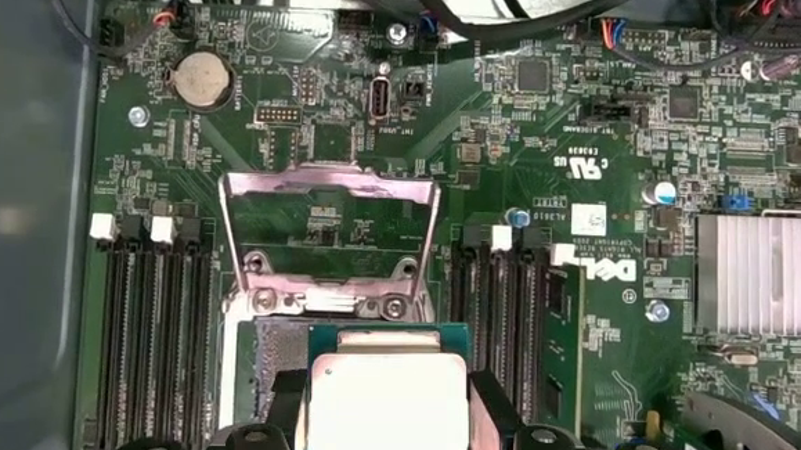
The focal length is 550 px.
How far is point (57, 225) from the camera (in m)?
0.186
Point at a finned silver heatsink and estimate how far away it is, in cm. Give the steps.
Location: (750, 255)
Opposite edges: (749, 218), (749, 332)
Apparent size = 332 − 218 = 114 px
Physical size ≈ 4.0 cm
Distance = focal length × physical size ÷ apparent size = 550 × 4.0 ÷ 114 = 19.3 cm
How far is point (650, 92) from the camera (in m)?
0.206
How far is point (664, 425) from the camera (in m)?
0.184
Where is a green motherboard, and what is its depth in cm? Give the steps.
Location: (519, 195)
Opposite edges: (93, 239), (699, 239)
Apparent size = 699 − 93 = 606 px
Physical size ≈ 21.9 cm
Distance = focal length × physical size ÷ apparent size = 550 × 21.9 ÷ 606 = 19.9 cm
